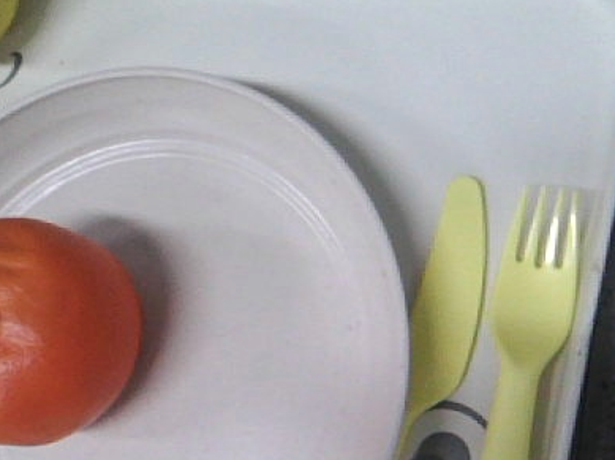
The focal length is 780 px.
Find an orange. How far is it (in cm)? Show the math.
Position in the image: (18, 329)
Opposite edges: (19, 218), (19, 444)
Size in pixels = 444 - 218 = 226 px
Actual size: about 6.8 cm
Distance from the camera = focal length * actual size / size in pixels = 780 * 6.8 / 226 = 23.5 cm
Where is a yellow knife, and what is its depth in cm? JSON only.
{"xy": [437, 342], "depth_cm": 24.9}
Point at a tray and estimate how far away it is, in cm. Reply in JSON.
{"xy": [509, 41], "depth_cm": 26.6}
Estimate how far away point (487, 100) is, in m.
0.26
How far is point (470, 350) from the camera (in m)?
0.24
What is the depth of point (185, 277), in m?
0.28
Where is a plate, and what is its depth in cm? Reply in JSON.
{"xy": [237, 372], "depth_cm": 26.5}
